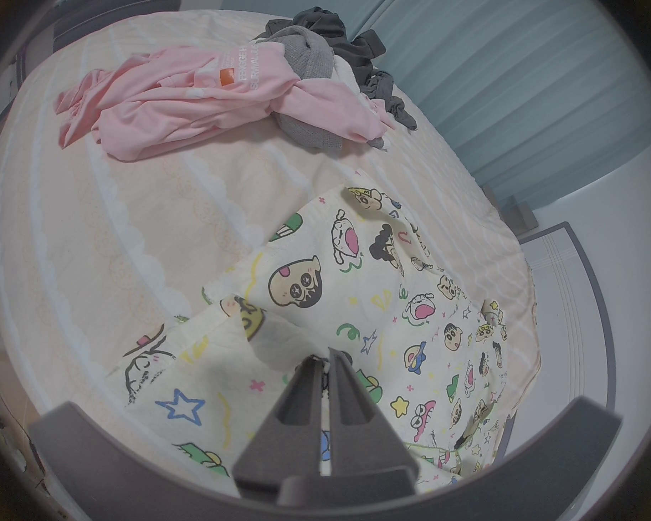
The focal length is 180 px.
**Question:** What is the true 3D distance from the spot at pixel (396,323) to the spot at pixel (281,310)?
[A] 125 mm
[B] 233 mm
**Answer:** A

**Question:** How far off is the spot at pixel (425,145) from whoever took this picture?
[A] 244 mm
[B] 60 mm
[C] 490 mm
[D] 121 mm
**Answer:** C

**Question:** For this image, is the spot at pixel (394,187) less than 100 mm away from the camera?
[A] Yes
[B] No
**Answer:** B

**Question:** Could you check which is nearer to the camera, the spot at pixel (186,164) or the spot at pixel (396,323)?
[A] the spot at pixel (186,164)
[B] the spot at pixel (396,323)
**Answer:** A

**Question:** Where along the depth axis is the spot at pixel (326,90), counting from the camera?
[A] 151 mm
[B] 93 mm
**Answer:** A

